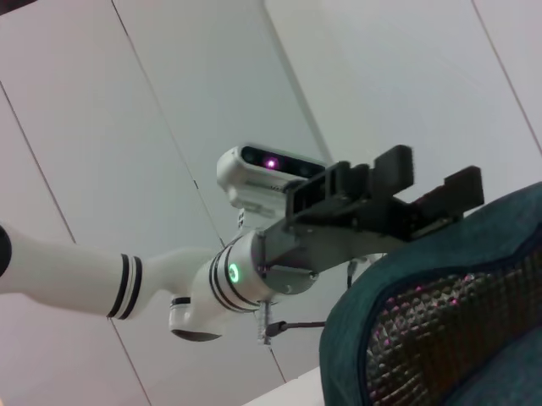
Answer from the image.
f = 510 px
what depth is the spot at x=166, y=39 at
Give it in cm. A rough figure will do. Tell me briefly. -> Maybe 166 centimetres.
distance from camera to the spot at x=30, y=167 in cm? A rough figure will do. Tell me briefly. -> 160 centimetres, roughly.
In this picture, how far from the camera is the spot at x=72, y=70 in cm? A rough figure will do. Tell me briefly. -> Around 162 centimetres.
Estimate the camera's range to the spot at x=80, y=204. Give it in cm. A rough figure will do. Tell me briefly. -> Estimated at 161 centimetres.
